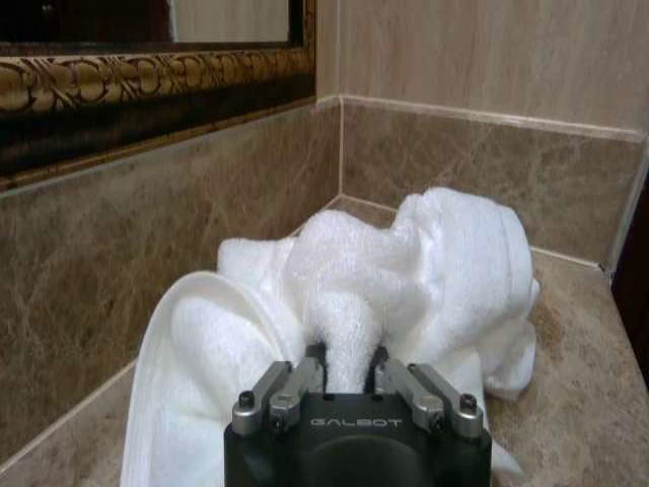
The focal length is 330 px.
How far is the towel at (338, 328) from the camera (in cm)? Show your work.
Physical span ≈ 26.4 cm
Opposite edges: (132, 387), (533, 274)
Apparent span = sqrt((533 - 132)^2 + (387 - 274)^2) = 417 px
Depth = focal length * physical span / apparent span = 330 * 26.4 / 417 = 20.9 cm
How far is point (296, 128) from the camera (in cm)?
42.0
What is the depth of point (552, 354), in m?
0.292
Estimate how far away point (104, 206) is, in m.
0.233
